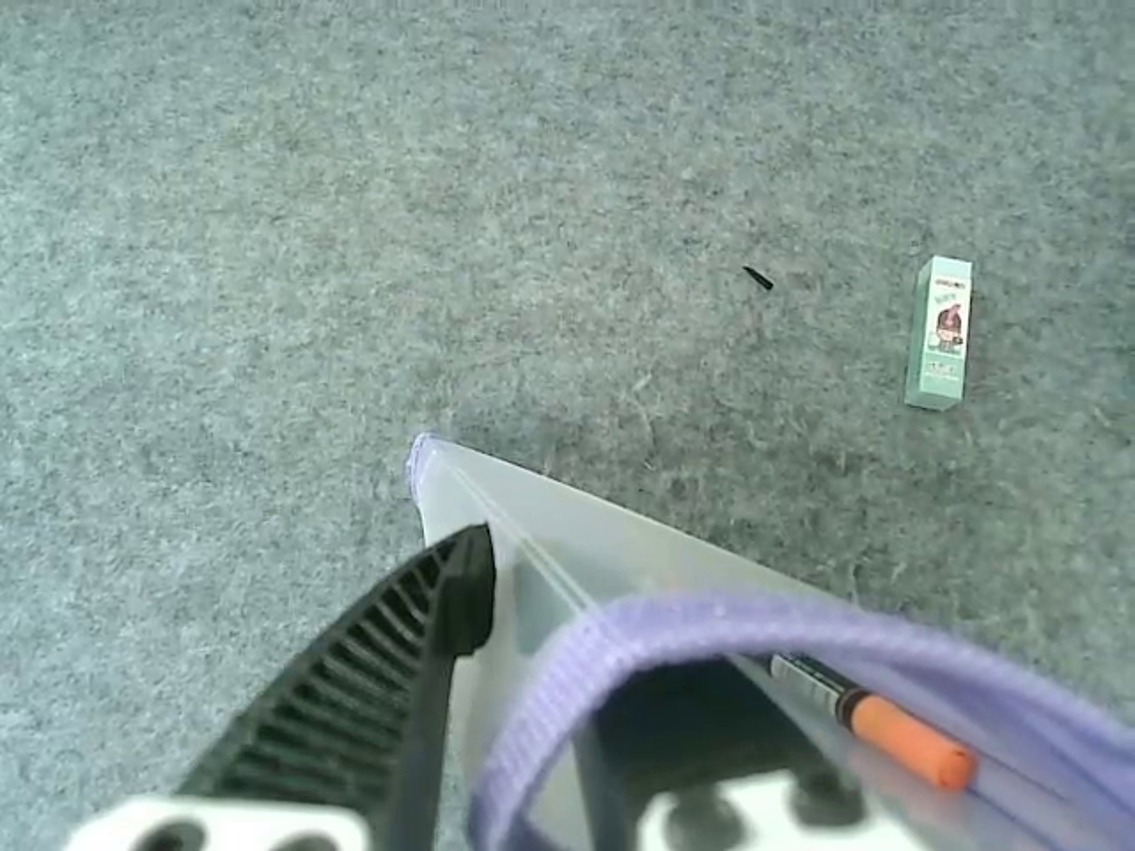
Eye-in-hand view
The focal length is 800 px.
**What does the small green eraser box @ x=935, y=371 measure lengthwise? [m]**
close to 0.054 metres

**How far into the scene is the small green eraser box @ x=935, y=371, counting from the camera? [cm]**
The camera is 28.3 centimetres from the small green eraser box @ x=935, y=371.

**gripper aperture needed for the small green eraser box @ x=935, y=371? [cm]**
That'd be about 1.8 centimetres.

